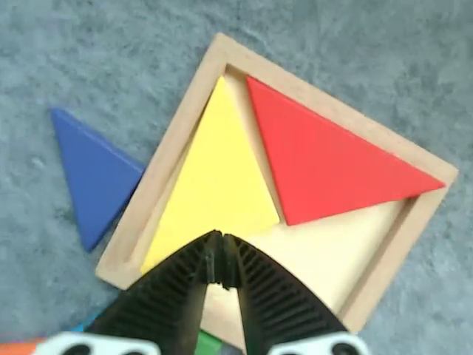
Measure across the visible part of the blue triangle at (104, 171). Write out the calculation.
Physical size ≈ 3.3 cm
Edge pixels: (66, 181), (141, 163)
Apparent size = √((141 − 66)² + (181 − 163)²) = 77 px
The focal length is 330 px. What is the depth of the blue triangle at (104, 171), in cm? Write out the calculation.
Depth = focal length × physical size ÷ apparent size = 330 × 3.3 ÷ 77 = 14.1 cm
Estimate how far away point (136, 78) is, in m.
0.147
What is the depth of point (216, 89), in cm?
14.0
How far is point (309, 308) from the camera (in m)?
0.087
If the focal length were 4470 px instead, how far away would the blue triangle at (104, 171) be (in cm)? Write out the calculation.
Depth = focal length × physical size ÷ apparent size = 4470 × 3.3 ÷ 77 = 191.6 cm
